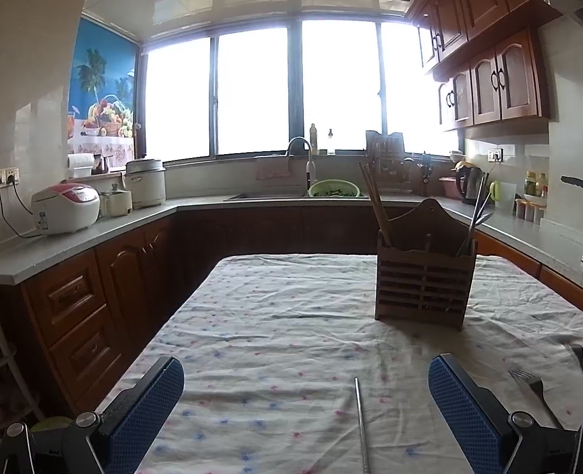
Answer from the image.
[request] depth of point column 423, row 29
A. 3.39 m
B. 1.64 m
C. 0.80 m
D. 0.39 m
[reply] B.
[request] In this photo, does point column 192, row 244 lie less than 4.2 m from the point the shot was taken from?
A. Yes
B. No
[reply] A.
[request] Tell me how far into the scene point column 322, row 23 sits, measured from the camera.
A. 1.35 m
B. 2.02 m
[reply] B.
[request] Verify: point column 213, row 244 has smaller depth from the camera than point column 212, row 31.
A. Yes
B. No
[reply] A.
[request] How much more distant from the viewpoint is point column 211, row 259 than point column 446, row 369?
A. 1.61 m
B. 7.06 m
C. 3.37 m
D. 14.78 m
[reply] A.
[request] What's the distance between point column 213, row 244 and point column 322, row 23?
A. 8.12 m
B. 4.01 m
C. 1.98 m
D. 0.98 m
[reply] C.
